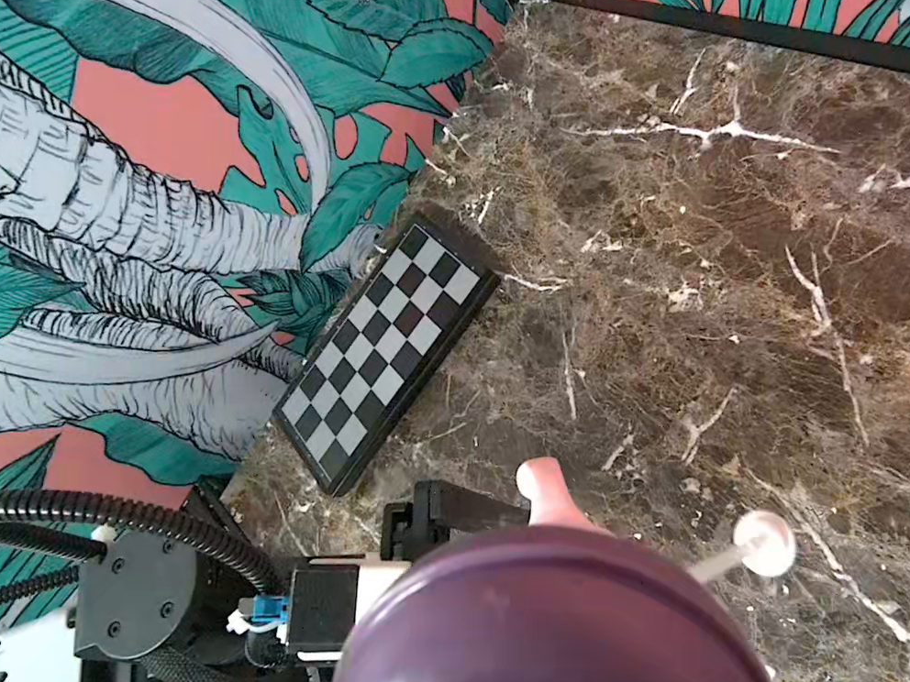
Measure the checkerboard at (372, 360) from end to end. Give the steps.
Physical span ≈ 27.5 cm
Edges: (304, 457), (456, 243)
Apparent span = √((456 − 304)² + (457 − 243)²) = 262 px
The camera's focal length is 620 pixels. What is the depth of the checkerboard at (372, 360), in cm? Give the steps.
Depth = focal length × physical span ÷ apparent span = 620 × 27.5 ÷ 262 = 65.1 cm
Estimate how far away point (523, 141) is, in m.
0.700
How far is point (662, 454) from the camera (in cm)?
52.2
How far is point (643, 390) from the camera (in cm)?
54.7
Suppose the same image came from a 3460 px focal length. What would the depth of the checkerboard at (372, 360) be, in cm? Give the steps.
Depth = focal length × physical span ÷ apparent span = 3460 × 27.5 ÷ 262 = 363.2 cm
